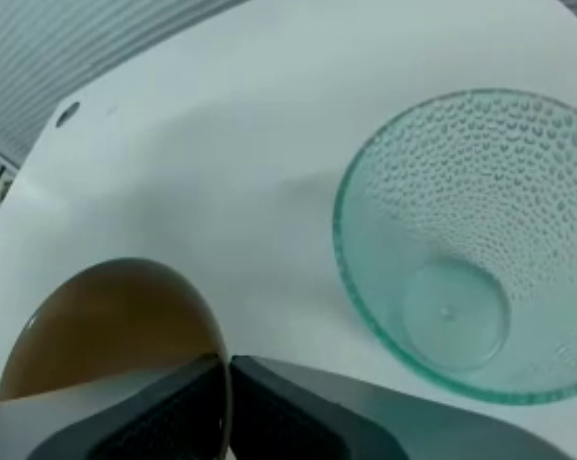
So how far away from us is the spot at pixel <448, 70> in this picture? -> 21.4 cm.
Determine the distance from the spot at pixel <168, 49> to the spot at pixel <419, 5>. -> 36.8 cm.
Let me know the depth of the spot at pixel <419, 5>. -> 26.0 cm.
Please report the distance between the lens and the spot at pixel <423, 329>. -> 14.5 cm.
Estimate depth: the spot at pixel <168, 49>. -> 42.8 cm.
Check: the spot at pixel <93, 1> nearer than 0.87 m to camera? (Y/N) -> Y.
